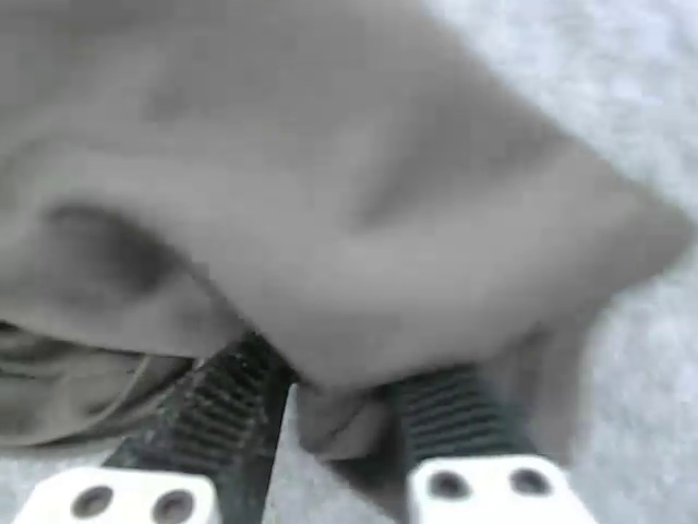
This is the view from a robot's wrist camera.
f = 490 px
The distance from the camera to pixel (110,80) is 13 cm.
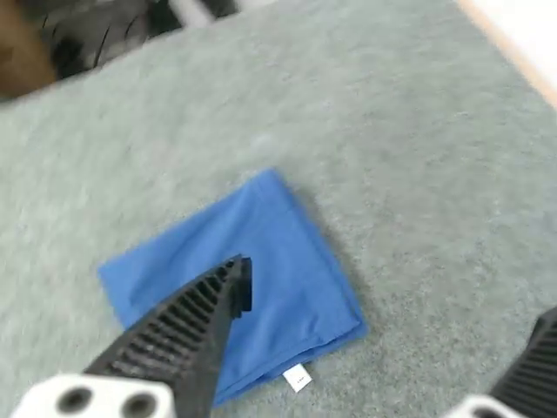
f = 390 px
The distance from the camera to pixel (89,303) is 32 cm.
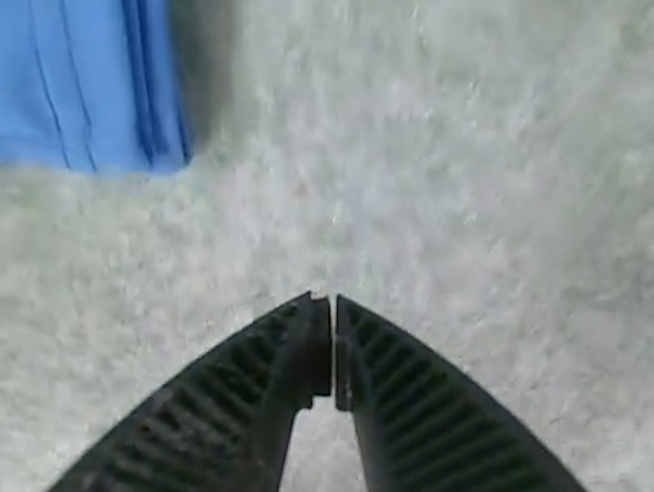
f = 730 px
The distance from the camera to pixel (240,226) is 20 cm.
